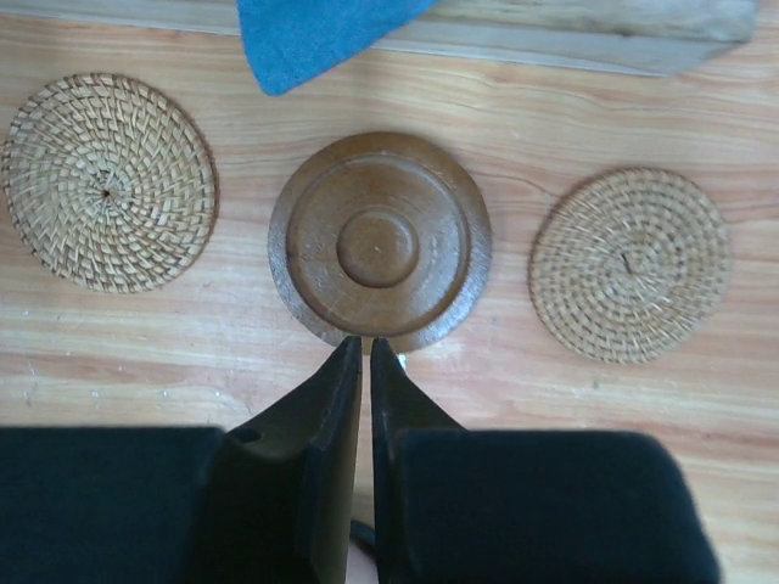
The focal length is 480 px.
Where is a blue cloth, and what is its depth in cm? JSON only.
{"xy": [296, 39], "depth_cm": 14.9}
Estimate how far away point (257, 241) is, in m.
0.242
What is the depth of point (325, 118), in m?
0.229
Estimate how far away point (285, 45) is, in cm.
15.0
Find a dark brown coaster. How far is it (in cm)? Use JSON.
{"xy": [380, 237], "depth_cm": 23.4}
